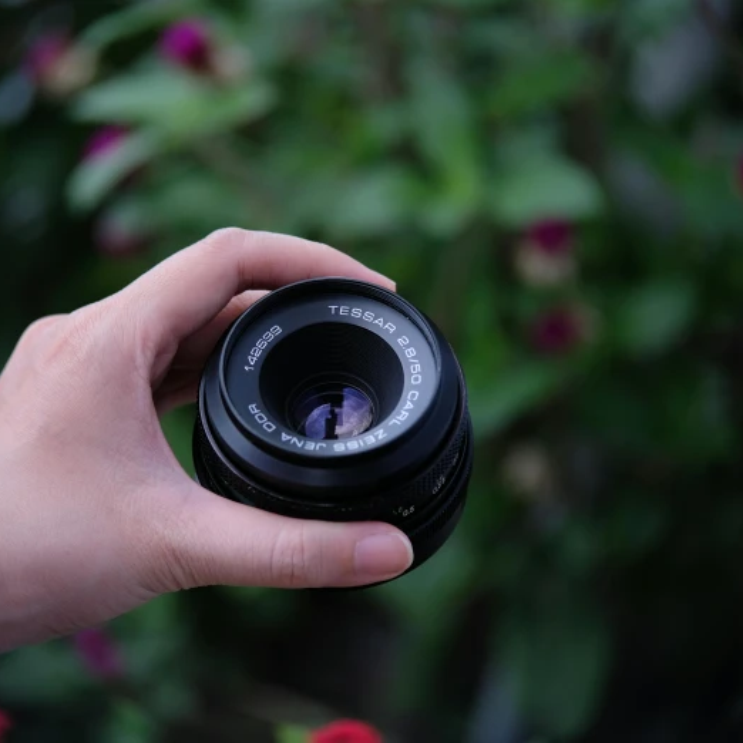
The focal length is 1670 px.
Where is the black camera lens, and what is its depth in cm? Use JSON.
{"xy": [339, 413], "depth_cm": 40.3}
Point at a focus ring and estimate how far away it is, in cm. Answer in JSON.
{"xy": [362, 508], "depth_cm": 37.2}
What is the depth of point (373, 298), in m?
0.397
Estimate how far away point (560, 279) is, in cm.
59.2
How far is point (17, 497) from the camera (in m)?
0.402
